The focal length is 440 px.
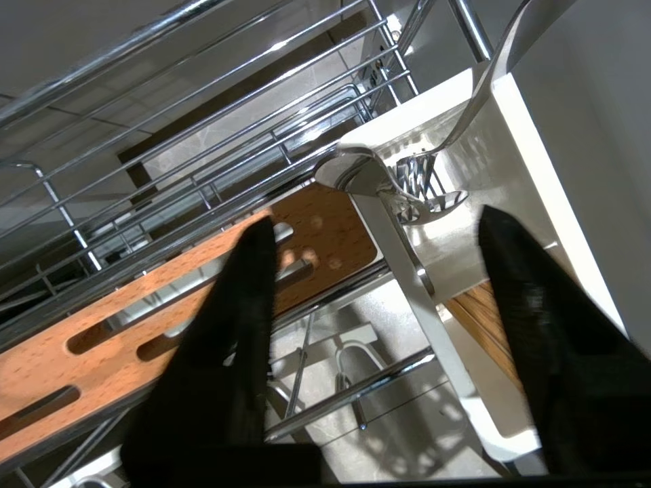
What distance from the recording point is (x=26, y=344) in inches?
7.72

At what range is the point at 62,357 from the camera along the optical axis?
0.647 feet

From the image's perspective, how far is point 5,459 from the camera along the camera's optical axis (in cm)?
20.8

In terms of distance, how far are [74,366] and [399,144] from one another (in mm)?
172

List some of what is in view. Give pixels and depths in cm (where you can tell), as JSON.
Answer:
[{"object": "white utensil cup", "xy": [429, 114], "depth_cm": 17.5}, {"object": "pull-out dish rack", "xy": [116, 203]}]

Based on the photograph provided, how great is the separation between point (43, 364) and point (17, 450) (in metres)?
0.045

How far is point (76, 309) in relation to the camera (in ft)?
0.638

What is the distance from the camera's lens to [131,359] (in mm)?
198

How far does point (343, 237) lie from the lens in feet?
0.611

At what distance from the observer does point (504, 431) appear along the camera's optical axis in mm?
208

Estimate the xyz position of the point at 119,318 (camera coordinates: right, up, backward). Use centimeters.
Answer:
(-8.9, -3.2, -19.4)

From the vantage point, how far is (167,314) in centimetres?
19.5

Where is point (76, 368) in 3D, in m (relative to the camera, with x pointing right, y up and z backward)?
(-0.109, -0.055, -0.198)

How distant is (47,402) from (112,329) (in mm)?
47

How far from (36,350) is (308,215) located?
0.437 ft
